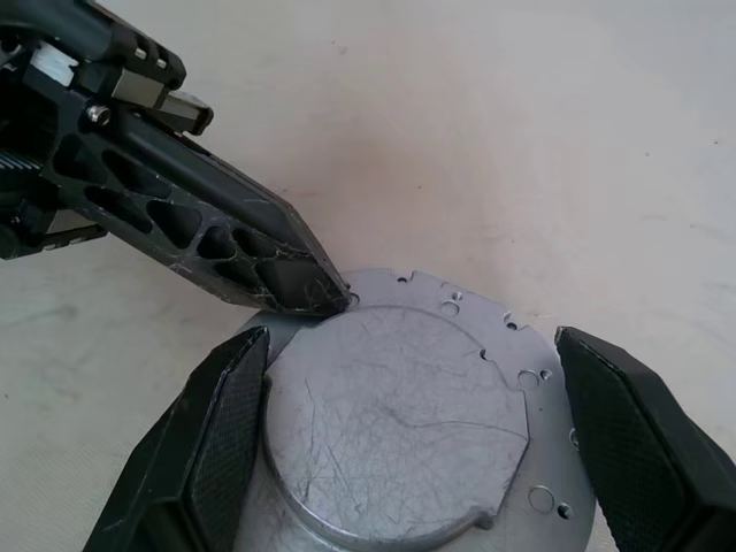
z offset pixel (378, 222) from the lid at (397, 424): 8.1 centimeters
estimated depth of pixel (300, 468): 8.3 centimeters
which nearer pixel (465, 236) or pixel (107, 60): Pixel (107, 60)
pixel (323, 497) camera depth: 7.9 centimeters
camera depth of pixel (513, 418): 9.0 centimeters
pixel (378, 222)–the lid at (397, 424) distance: 9.5 centimeters
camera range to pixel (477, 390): 9.3 centimeters
